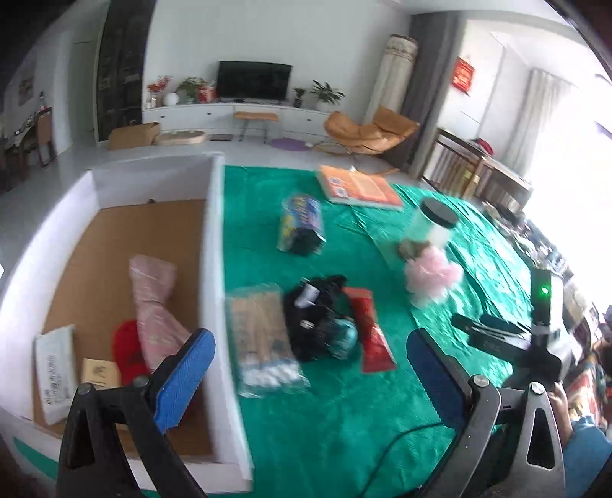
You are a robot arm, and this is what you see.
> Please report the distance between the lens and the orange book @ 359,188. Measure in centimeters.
56.0 centimeters
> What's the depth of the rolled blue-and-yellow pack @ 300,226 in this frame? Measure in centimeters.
34.4 centimeters
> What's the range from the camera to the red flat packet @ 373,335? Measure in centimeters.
26.3 centimeters
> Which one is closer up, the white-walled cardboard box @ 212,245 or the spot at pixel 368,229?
The white-walled cardboard box @ 212,245
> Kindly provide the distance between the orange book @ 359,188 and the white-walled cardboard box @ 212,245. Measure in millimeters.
444 millimeters
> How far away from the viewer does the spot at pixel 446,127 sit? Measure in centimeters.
199.0 centimeters
